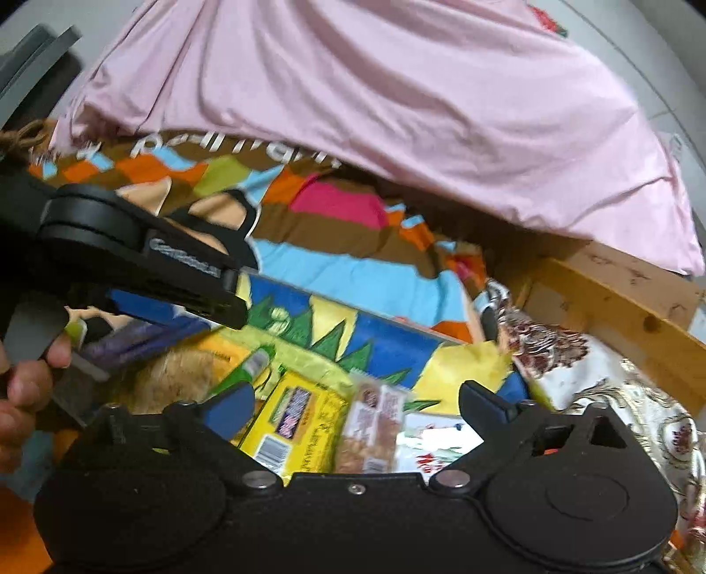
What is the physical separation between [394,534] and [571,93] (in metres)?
0.730

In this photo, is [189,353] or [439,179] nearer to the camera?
[189,353]

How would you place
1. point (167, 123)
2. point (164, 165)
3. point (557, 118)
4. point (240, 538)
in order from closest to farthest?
point (240, 538) < point (164, 165) < point (557, 118) < point (167, 123)

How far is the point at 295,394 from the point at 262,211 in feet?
0.946

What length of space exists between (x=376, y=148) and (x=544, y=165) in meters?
0.311

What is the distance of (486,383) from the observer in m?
0.322

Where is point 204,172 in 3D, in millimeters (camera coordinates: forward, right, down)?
(405, -217, -187)

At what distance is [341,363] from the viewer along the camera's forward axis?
0.317 meters

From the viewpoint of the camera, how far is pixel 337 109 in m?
0.521

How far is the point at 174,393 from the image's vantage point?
200mm

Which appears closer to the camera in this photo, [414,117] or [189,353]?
[189,353]

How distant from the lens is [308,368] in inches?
11.72

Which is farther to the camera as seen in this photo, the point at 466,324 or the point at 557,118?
the point at 557,118

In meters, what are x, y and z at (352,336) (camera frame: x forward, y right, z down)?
(0.348, -0.005, 0.034)

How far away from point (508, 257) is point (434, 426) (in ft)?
1.839

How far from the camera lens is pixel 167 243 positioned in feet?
0.314

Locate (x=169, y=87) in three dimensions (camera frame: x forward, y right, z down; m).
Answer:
(0.553, -0.440, -0.508)

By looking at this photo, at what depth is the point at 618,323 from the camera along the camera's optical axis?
0.374 metres

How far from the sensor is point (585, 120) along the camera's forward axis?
45.2 cm

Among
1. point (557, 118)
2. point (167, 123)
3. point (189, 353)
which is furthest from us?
point (167, 123)

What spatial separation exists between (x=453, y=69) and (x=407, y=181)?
0.825ft

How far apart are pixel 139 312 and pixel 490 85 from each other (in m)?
0.635

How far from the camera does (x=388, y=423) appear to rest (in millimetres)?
222
